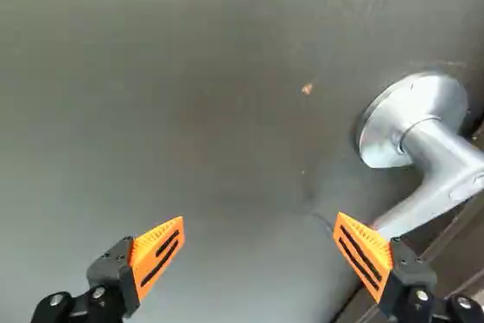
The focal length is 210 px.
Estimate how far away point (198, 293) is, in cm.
34.2
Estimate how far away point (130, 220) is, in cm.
22.3
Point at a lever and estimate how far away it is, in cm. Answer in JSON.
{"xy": [443, 169], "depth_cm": 12.5}
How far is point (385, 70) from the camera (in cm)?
14.5
